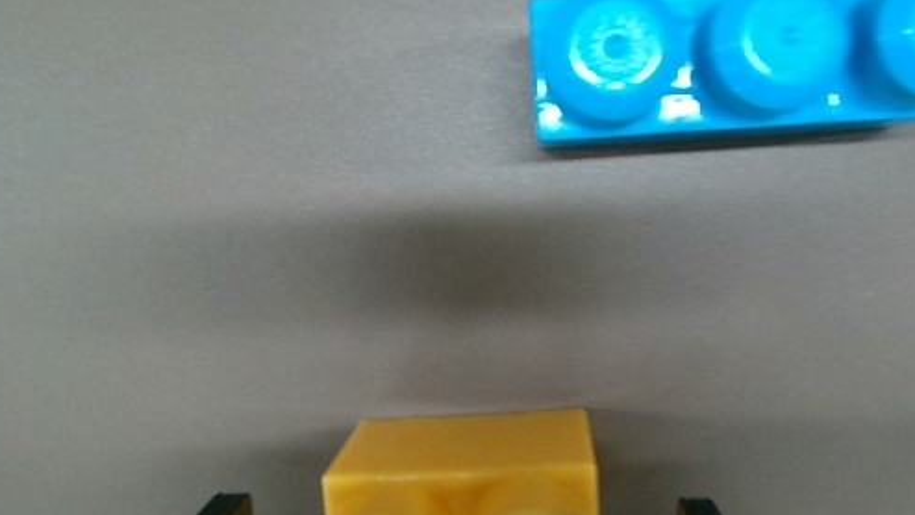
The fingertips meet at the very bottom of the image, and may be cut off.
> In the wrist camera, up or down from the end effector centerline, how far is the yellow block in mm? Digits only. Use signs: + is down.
-2
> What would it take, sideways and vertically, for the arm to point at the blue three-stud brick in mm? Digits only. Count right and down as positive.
+62, -101
